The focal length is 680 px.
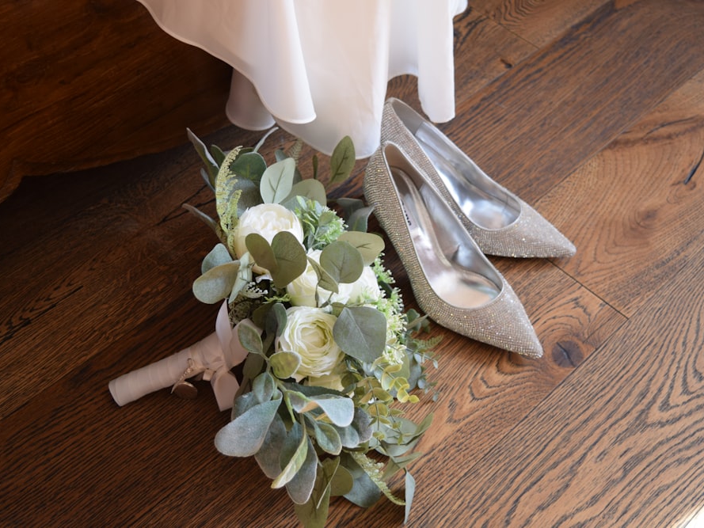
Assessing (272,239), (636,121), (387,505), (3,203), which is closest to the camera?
(272,239)

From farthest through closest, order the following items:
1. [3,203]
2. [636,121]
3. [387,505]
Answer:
[636,121] → [3,203] → [387,505]

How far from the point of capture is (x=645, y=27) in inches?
55.5

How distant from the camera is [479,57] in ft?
4.33

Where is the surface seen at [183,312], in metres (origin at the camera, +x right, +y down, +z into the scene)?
(-0.24, 0.07, 0.98)

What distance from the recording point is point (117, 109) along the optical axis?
900 mm

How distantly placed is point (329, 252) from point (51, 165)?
423 mm

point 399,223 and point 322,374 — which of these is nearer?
point 322,374

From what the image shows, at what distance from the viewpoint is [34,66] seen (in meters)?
0.79

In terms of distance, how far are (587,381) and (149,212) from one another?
0.70 m

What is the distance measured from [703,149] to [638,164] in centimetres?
14

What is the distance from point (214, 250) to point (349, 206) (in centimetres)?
30

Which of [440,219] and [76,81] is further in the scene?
[440,219]

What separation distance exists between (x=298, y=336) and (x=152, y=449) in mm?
306

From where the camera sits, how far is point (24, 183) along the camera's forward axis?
105 cm

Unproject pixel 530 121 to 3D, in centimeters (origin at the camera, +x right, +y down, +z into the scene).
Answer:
(33, -26, 125)

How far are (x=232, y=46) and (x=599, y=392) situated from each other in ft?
2.26

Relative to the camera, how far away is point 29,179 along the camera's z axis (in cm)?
106

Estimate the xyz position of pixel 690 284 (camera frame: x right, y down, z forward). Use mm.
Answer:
(537, 33, 1094)

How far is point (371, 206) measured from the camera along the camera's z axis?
0.97 meters

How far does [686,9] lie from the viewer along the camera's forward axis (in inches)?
57.4

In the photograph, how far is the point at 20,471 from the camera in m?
0.85
